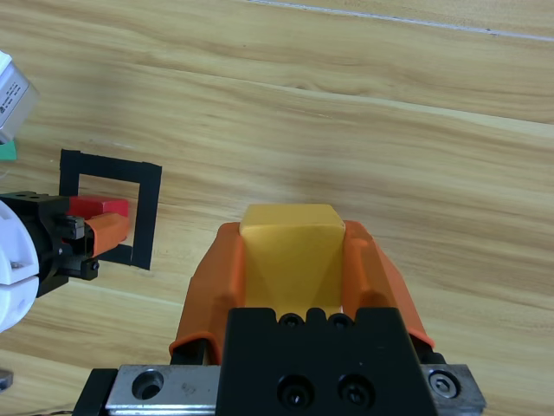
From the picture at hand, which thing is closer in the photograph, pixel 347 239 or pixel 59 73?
pixel 347 239

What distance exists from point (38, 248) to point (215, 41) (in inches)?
8.55

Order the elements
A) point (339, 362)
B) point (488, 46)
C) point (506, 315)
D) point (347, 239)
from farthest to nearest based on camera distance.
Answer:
point (506, 315) > point (488, 46) > point (347, 239) > point (339, 362)

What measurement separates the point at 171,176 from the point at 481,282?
0.985 ft

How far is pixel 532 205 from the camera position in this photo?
0.291 metres

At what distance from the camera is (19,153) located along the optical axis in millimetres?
330

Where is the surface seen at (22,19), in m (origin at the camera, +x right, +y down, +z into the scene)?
(-0.237, -0.182, 0.313)

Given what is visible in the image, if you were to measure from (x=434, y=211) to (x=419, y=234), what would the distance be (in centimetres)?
2.4

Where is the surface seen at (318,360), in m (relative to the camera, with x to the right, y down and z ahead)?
(0.009, 0.030, 0.071)

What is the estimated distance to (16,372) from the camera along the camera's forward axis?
362 millimetres

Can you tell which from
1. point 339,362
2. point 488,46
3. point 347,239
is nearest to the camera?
point 339,362

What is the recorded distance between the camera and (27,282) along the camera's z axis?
18.5 centimetres

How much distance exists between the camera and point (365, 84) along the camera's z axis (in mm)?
291

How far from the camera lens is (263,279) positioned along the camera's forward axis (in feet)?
0.451

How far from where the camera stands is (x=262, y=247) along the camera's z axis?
0.133 metres

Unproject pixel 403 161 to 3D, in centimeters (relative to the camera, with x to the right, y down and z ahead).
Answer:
(11.1, -4.7, 29.6)

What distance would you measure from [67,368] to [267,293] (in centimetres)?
33.4

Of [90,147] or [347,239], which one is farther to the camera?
[90,147]

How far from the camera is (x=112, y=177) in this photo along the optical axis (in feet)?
1.063

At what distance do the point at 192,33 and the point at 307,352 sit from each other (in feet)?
1.008

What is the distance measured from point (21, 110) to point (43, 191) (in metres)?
0.162

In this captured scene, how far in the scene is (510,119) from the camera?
283 millimetres
